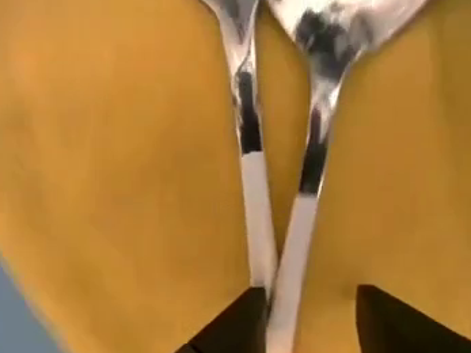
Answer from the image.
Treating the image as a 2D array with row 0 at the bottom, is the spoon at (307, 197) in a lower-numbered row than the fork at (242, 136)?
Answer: Yes
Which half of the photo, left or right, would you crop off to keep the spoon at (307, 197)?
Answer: Left
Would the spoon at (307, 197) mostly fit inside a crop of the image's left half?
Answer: No
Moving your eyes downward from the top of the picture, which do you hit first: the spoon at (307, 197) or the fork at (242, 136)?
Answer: The fork
